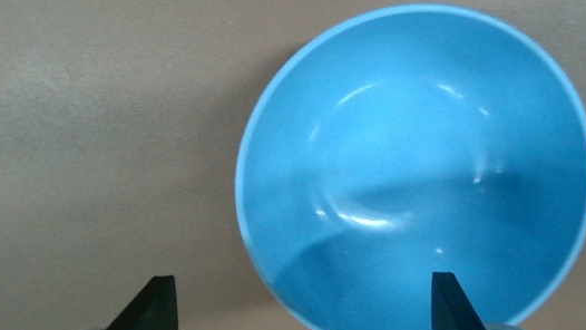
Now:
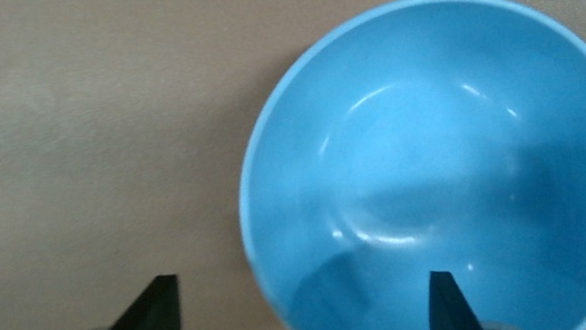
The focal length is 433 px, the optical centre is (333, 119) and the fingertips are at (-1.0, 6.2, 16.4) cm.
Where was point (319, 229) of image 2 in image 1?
[306, 210]
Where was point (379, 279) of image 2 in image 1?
[359, 257]
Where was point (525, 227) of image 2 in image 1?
[491, 217]
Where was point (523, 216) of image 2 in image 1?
[490, 207]
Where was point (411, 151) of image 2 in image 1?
[393, 143]
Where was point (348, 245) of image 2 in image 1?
[331, 226]
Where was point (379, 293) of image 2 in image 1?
[358, 270]
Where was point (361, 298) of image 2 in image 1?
[342, 274]
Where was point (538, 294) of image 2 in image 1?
[498, 277]
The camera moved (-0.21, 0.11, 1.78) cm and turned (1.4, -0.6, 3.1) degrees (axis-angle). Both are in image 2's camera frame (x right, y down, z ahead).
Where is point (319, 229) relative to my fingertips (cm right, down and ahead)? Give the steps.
In image 1: (306, 210)
Lens distortion: small
Corrected for the turn = (306, 210) rotated by (-1.4, 0.6, -3.1) degrees = (316, 222)
Shift in y = 222 − 229 = -7 px, too small to triangulate
Depth by eye ≈ 17.5 cm
Right of the camera = (x − centre x) × depth / focal length = (319 − 333) × 17.5 / 433 = -0.6 cm
Down from the camera = (y − centre y) × depth / focal length = (229 − 119) × 17.5 / 433 = 4.4 cm
From the fingertips = (right, down, depth) − fingertips = (-0.6, 4.4, 17.5) − (-1.0, 6.2, 16.4) = (0.4, -1.8, 1.1) cm
If I closed now, would that point be between the fingertips? maybe
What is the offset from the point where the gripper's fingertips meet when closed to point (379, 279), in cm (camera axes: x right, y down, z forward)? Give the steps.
In image 1: (359, 257)
Lens distortion: small
Corrected for the turn = (359, 257) rotated by (-1.4, 0.6, -3.1) degrees = (372, 267)
Shift in y = 267 − 279 = -12 px
Pixels from centre = 267 − 119 = 148 px
Depth = (focal length × move down − pixels from centre × move ahead) / shift = (433 × 0.11 − 148 × 1.78) / (-12) = (47.63 − 263.44) / (-12) = -215.81 / (-12) = 18.0 cm
Right of the camera = (x − centre x) × depth / focal length = (379 − 333) × 18.0 / 433 = 1.9 cm
Down from the camera = (y − centre y) × depth / focal length = (279 − 119) × 18.0 / 433 = 6.7 cm
From the fingertips = (right, down, depth) − fingertips = (1.9, 6.7, 18.0) − (-1.0, 6.2, 16.4) = (2.9, 0.5, 1.6) cm
If I closed now, would that point be between the fingertips? maybe
